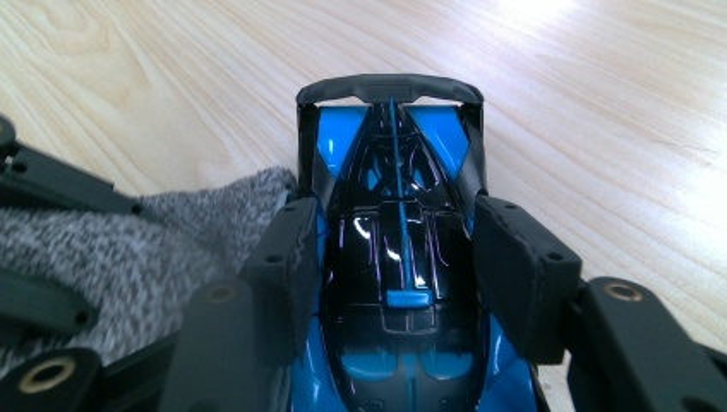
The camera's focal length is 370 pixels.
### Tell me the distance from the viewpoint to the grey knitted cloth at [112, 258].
Looks like 9 centimetres.

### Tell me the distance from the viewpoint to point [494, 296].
Looks like 8 centimetres.

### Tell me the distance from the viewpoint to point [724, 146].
Looks like 16 centimetres.

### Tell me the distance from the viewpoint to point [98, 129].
Looks like 18 centimetres.

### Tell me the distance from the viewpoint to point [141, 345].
Looks like 8 centimetres.

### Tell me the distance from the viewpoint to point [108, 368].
Looks like 6 centimetres.

